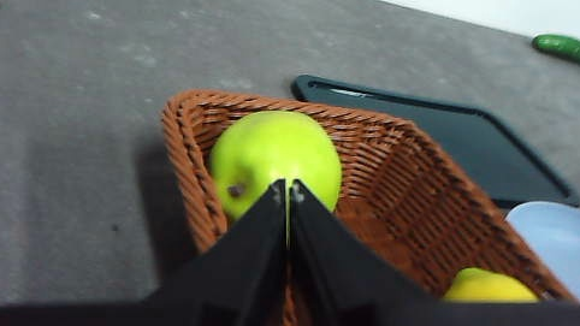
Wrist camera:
> To point directly at the lemon at [489, 286], which way does the arm need to shift in the wrist camera view, upward or downward?
Down.
> How far should the hand move laterally to line up with the lemon at [489, 286]?
Right by 95 millimetres.
> What advance is still needed to bring the fingertips level with the basket at [400, 183]?
215 millimetres.
> How far should you strafe to line up with the green apple at [273, 158]?
Left by 7 millimetres.
